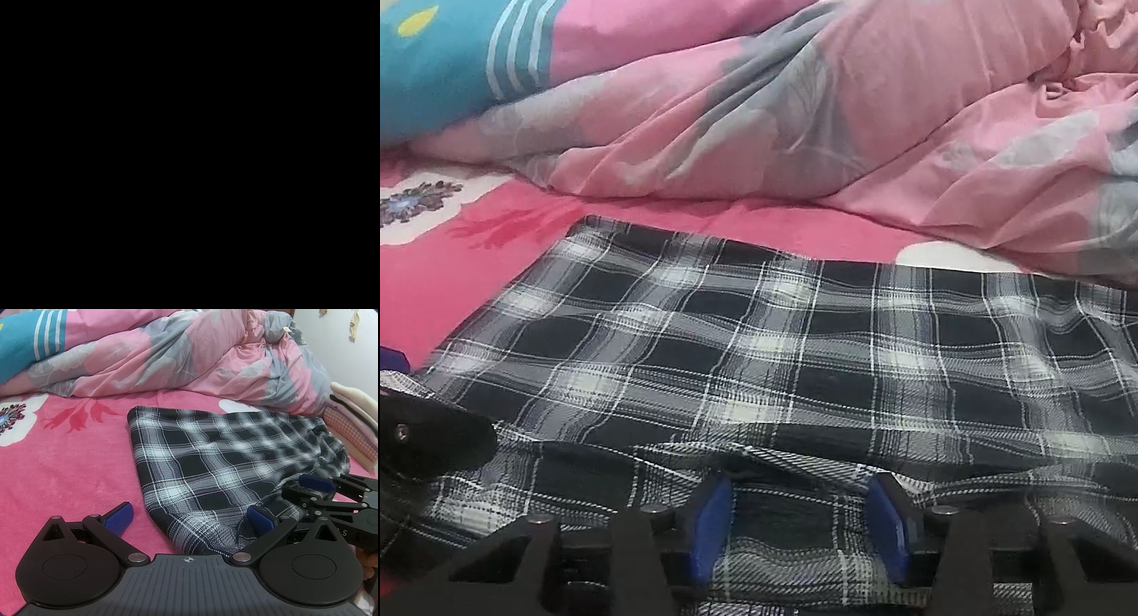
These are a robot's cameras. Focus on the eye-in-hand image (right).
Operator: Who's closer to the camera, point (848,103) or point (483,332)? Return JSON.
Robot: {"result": "point (483,332)"}
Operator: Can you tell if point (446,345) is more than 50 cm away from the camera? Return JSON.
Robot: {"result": false}
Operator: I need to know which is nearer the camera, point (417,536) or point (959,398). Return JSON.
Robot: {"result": "point (417,536)"}
